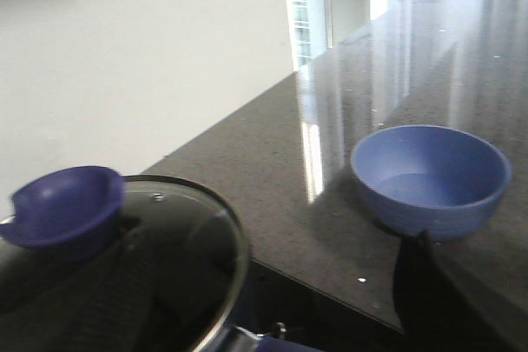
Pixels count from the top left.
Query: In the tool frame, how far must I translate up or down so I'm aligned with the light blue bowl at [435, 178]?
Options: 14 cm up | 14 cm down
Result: 14 cm down
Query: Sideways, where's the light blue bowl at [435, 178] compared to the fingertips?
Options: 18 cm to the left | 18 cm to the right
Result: 18 cm to the right
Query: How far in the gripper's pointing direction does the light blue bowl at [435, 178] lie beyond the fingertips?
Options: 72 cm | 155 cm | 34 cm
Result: 34 cm
